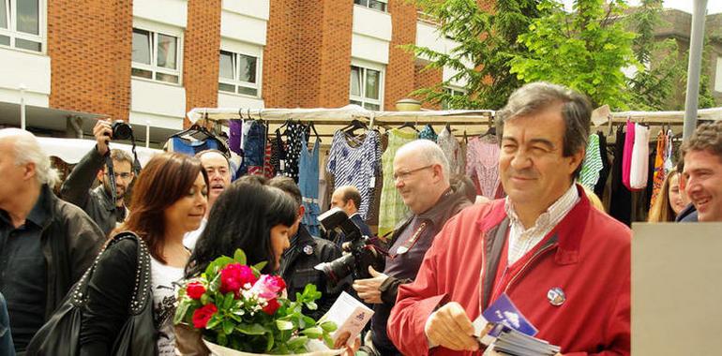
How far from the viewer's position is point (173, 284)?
2549 mm

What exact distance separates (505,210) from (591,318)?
1.44ft

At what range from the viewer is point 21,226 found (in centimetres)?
335

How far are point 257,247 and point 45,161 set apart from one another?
4.56 ft

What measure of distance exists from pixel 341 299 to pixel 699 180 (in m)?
1.41

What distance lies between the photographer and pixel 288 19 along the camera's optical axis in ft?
65.2

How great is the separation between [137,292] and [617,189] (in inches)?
216

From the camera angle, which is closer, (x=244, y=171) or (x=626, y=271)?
(x=626, y=271)

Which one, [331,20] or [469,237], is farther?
[331,20]

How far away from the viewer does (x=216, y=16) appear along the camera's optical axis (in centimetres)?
1811

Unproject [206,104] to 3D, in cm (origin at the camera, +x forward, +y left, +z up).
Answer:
(1806, 372, 178)

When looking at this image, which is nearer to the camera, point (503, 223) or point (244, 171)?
point (503, 223)

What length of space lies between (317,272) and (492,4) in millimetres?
14346

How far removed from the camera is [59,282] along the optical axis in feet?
10.7

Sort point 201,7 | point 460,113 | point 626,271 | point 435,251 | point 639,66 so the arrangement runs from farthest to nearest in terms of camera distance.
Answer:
point 201,7 > point 639,66 > point 460,113 > point 435,251 > point 626,271

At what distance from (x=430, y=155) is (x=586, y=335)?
2.11 meters

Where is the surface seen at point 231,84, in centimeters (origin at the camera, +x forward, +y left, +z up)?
(1903, 330, 237)

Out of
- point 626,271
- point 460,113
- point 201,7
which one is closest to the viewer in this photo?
point 626,271

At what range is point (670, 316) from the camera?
1.19 m

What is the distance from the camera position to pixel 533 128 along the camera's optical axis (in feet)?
6.85

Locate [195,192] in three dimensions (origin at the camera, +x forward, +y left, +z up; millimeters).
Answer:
(2871, 635, -56)

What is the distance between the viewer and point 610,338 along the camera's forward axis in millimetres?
1925

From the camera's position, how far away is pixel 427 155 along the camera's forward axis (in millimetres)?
3951
